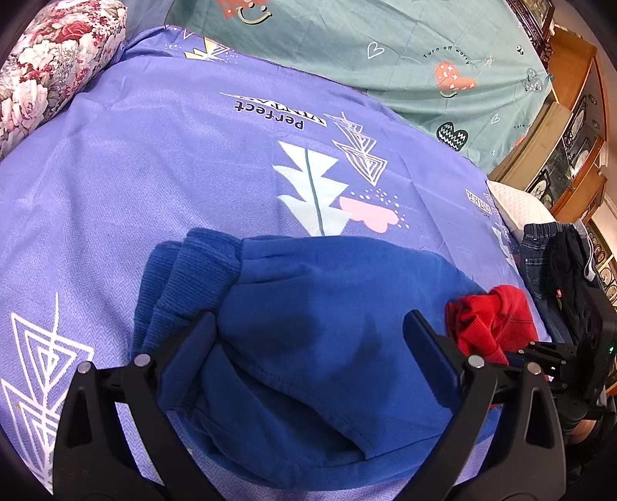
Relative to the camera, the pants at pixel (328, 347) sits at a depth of 11.9cm.
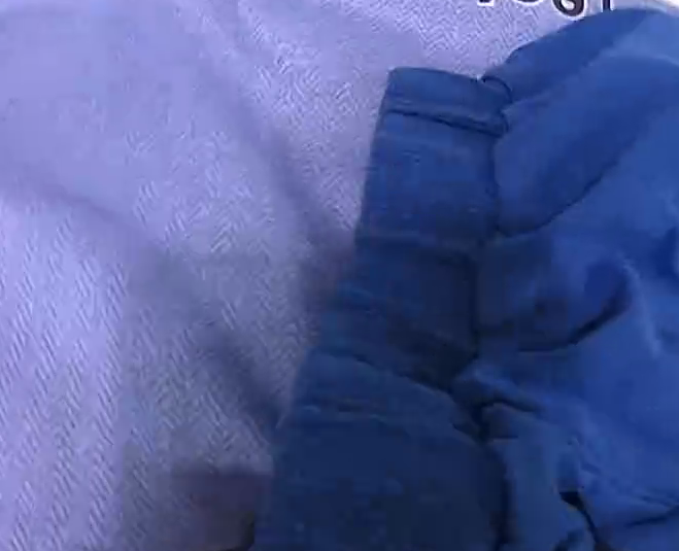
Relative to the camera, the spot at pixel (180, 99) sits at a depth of 16.8cm.
